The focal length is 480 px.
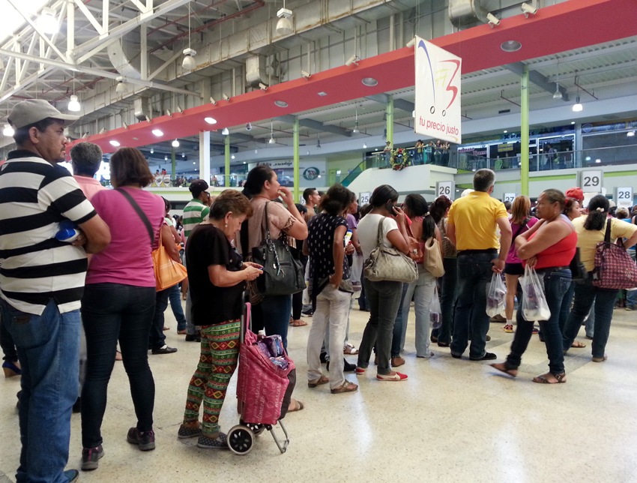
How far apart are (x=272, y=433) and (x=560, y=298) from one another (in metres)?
2.36

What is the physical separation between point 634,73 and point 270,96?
40.2 ft

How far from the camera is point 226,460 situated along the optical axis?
2.33 metres

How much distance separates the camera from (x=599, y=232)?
426cm

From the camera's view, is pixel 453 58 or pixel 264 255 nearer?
pixel 264 255

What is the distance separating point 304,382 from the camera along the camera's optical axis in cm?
351

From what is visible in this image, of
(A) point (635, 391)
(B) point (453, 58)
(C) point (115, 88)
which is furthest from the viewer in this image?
(C) point (115, 88)

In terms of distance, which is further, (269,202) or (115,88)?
(115,88)

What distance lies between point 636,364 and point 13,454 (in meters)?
4.50

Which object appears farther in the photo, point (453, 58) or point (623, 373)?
point (453, 58)

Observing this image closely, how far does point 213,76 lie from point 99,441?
1484 centimetres

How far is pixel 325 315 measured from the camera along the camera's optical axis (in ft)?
11.0

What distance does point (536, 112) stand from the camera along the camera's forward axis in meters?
19.1

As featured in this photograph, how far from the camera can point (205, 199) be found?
4.62 metres

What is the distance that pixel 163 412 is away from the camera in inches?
116

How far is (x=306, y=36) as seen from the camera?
40.6 feet

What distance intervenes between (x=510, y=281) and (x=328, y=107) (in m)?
16.0

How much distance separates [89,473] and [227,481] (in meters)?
0.65

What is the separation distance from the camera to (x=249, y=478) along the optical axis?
85.1 inches

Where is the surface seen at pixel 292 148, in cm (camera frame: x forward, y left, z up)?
(2748, 147, 528)

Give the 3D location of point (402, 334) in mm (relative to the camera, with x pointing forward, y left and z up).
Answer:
(4062, -704, -786)

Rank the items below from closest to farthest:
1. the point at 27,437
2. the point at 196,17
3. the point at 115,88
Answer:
the point at 27,437
the point at 196,17
the point at 115,88

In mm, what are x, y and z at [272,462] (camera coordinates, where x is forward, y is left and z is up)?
(2314, 221, -1060)
